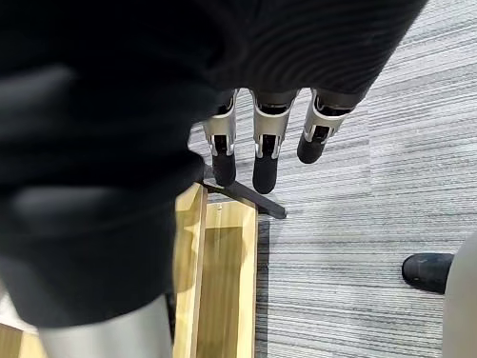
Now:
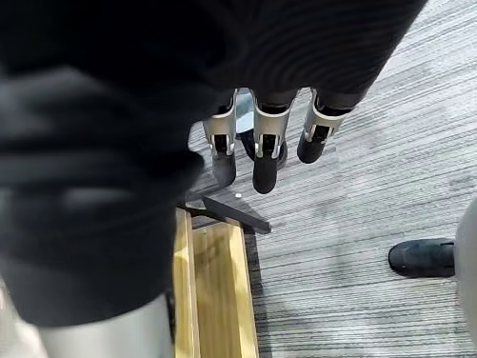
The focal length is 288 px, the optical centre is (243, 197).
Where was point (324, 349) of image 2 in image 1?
[319, 341]
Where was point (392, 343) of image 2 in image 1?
[389, 348]
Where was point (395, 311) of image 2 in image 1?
[398, 319]
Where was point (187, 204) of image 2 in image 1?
[204, 180]
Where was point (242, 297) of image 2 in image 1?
[247, 277]
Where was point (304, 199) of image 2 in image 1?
[326, 190]
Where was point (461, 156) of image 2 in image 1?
out of view
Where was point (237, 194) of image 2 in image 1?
hidden
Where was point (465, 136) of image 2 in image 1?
out of view
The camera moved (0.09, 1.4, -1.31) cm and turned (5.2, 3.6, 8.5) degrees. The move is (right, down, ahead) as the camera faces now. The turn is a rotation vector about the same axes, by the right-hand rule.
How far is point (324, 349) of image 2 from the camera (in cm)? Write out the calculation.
In image 1: (319, 341)
Lens distortion: small
With the camera's turn undone = (319, 341) rotated by (-5.2, -3.6, -8.5) degrees = (326, 360)
Disparity in y = 360 - 349 = 11 px
Pixels from centre = 360 - 197 = 163 px
Depth = (focal length · move down - pixels from centre · move ahead) / disparity = (288 · 1.4 - 163 · (-1.31)) / 11 = (403.2 - (-213.53)) / 11 = 616.73 / 11 = 56.1 cm
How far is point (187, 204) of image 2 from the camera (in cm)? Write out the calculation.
In image 1: (204, 180)
Lens distortion: small
With the camera's turn undone = (204, 180) rotated by (-5.2, -3.6, -8.5) degrees = (185, 213)
Disparity in y = 213 - 204 = 9 px, too small to triangulate
Estimated depth ≈ 44.3 cm
